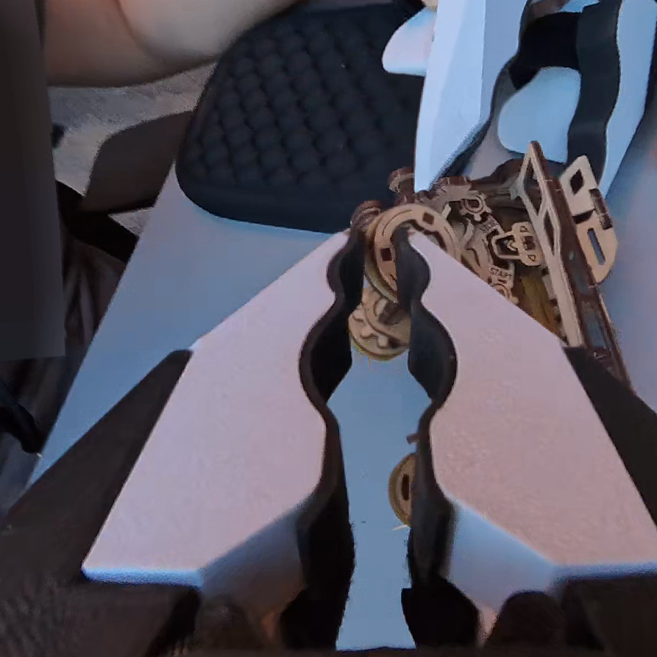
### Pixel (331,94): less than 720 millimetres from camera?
yes

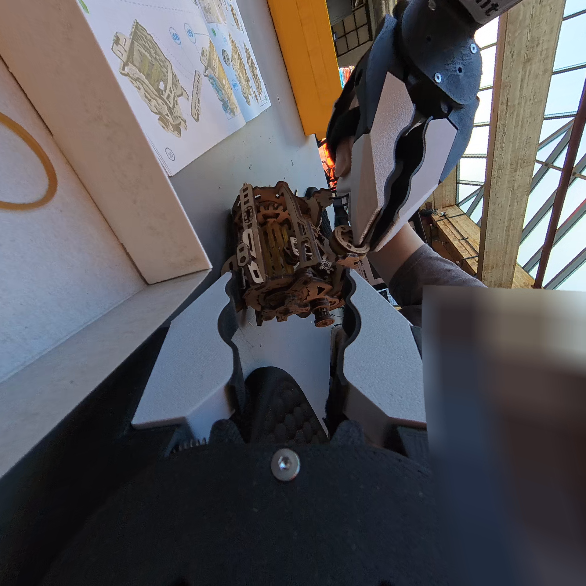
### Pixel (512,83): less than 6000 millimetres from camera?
yes

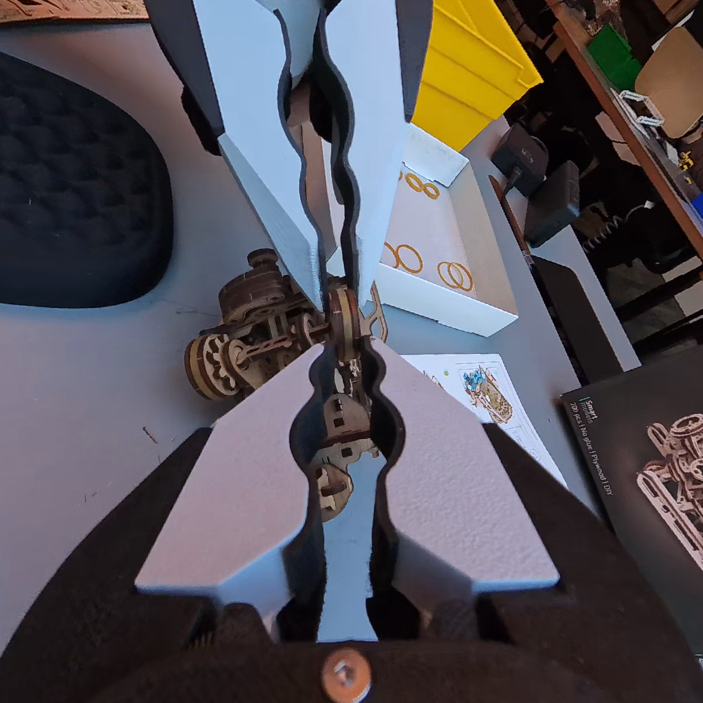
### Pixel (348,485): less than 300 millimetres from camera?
yes

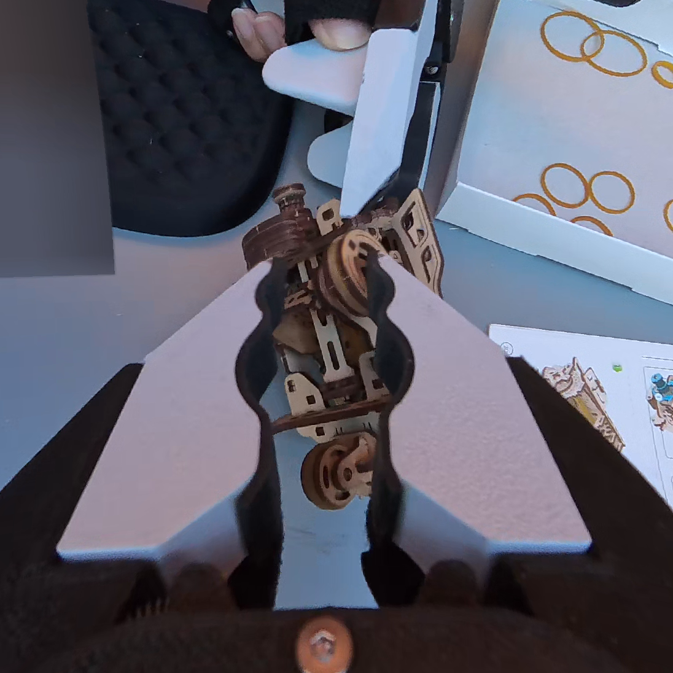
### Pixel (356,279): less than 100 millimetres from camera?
no

